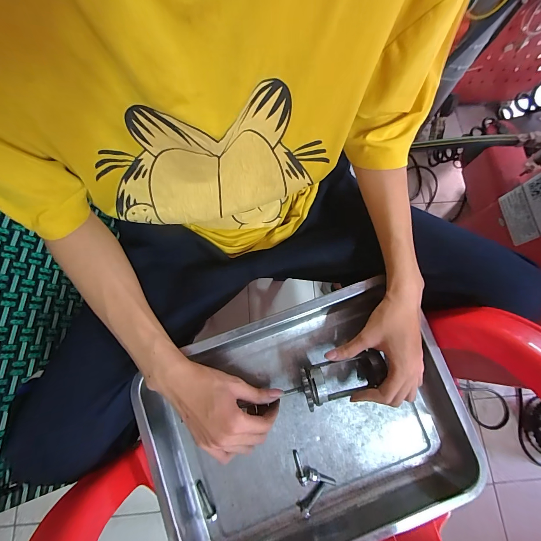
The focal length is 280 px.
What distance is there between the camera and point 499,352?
0.979ft

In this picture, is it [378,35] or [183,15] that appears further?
[378,35]

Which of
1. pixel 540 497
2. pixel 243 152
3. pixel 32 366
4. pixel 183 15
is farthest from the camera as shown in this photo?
pixel 540 497

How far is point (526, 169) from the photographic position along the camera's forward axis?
0.523m

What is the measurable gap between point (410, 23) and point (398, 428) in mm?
456

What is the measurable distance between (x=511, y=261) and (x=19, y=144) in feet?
1.730

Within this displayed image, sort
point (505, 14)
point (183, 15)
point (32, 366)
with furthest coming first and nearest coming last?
point (505, 14) → point (32, 366) → point (183, 15)

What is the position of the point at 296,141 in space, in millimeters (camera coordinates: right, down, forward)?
(29, -144, 310)

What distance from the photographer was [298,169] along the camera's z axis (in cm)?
34.1

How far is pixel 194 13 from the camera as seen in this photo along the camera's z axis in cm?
18.7

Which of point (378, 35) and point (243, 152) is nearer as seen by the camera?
point (378, 35)

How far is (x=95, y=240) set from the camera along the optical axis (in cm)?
33.0

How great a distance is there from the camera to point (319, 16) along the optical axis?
209 millimetres

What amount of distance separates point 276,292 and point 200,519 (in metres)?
0.557

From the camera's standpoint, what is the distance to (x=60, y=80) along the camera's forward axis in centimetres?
20.6

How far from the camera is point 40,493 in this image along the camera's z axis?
0.502 metres

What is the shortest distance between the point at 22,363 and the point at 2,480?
0.613ft

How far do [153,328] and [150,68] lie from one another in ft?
0.838

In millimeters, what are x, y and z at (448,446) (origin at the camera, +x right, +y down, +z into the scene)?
(243, 240, 378)

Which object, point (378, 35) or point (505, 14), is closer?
point (378, 35)

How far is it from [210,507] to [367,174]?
0.478 meters

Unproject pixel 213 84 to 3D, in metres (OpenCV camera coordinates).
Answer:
(-0.047, -0.154, 0.229)

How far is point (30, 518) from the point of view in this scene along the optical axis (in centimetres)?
70.0
